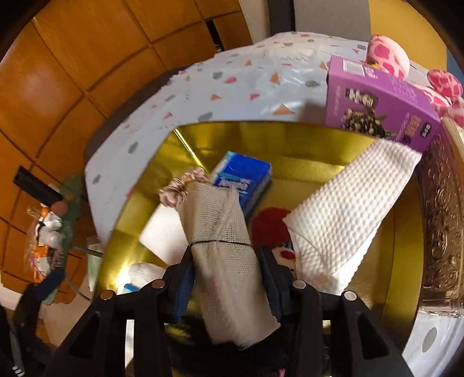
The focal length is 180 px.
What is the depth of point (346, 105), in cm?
11.3
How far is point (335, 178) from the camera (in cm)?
10.1
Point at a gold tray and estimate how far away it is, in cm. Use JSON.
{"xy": [261, 136], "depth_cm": 18.1}
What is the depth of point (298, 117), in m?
0.216
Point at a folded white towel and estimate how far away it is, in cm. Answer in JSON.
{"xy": [345, 217], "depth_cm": 8.8}
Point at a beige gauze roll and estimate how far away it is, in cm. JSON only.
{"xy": [226, 249], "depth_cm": 10.2}
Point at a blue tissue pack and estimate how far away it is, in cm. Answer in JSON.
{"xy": [241, 177], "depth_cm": 16.5}
